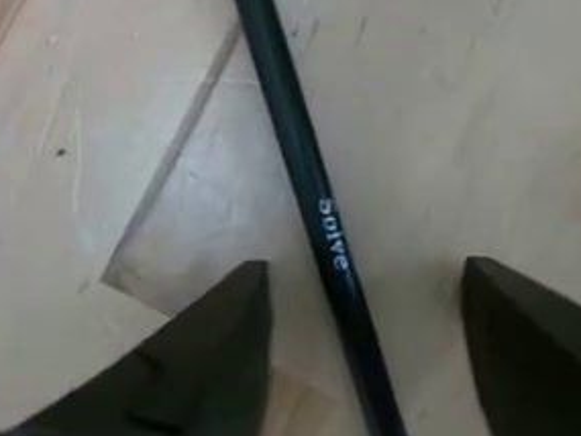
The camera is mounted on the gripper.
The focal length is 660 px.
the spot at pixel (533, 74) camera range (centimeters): 11
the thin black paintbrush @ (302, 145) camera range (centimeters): 11
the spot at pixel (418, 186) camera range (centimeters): 11
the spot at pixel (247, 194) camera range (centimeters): 11
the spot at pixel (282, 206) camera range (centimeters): 11
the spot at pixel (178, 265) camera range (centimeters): 11
